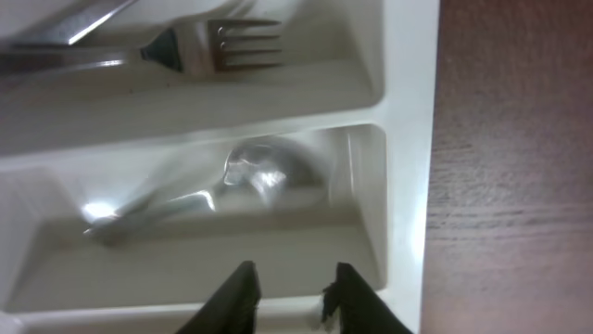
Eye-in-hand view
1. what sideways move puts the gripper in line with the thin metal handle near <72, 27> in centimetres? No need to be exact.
11 cm to the left
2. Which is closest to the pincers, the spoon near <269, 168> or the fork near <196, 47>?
The spoon
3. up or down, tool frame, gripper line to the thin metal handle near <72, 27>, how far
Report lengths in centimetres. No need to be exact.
7 cm up
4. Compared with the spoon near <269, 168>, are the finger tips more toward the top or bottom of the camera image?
Bottom
